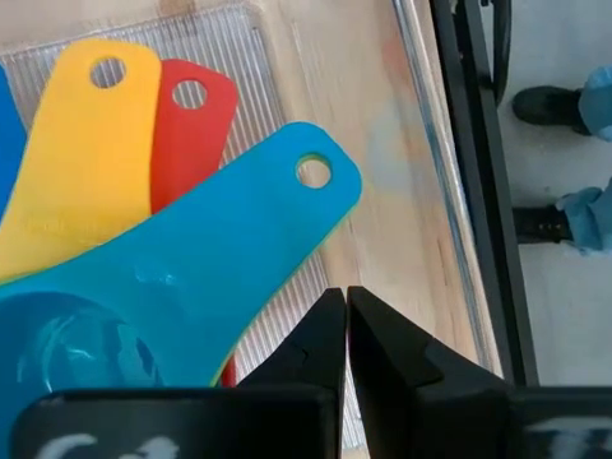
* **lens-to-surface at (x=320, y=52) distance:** 0.173 metres
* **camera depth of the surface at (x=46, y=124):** 0.111 metres
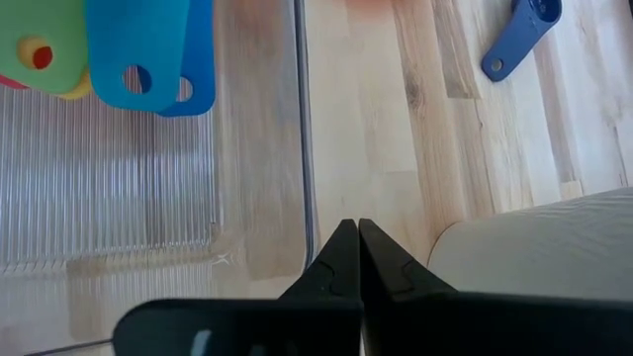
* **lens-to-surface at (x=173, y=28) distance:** 0.113 metres
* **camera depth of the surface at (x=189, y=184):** 0.177 metres
